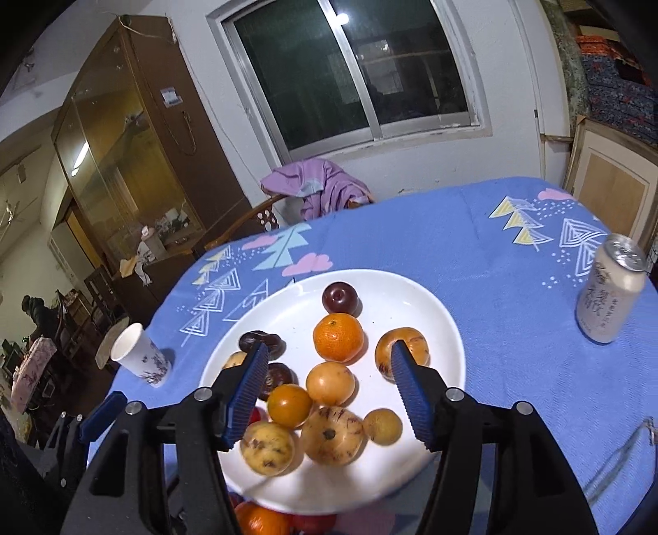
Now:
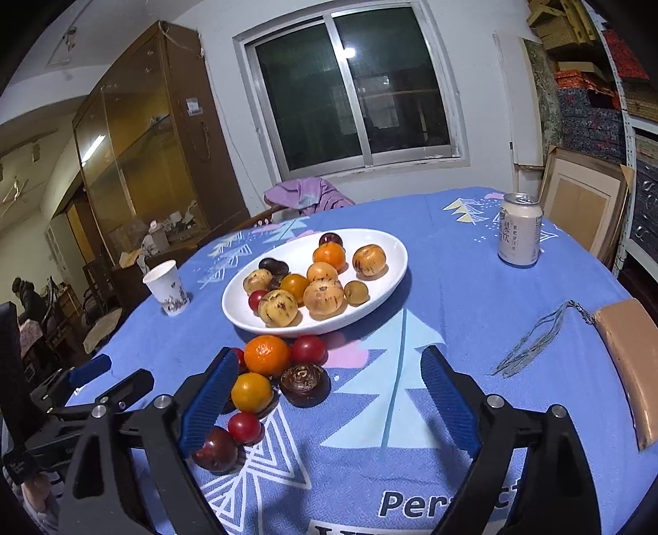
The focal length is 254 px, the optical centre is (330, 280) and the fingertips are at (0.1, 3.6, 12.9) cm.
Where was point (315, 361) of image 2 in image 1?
[325, 531]
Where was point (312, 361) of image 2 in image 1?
[321, 533]
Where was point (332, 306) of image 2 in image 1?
[346, 460]
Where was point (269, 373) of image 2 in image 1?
out of view
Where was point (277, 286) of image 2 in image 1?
[265, 400]
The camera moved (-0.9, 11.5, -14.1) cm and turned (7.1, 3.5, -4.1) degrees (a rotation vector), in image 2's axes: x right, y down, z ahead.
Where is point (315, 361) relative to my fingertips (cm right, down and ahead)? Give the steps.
In image 1: (325, 531)
Lens distortion: too large to triangulate
Estimated depth ≈ 22.9 cm
Right of the camera ≈ -1.4 cm
Down from the camera ≈ 7.5 cm
Offset = (right, down, depth) - fingertips = (-1.4, 7.5, 22.9) - (0.1, 3.6, 12.9) = (-1.5, 3.9, 10.0) cm
Between the fingers? no
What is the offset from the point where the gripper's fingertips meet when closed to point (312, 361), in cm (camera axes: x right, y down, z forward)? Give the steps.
In image 1: (321, 533)
Lens distortion: too large to triangulate
Estimated depth ≈ 22.8 cm
Right of the camera ≈ -1.7 cm
Down from the camera ≈ 7.5 cm
Offset = (right, down, depth) - fingertips = (-1.7, 7.5, 22.8) - (0.1, 3.6, 12.9) = (-1.8, 3.9, 9.9) cm
Between the fingers? no
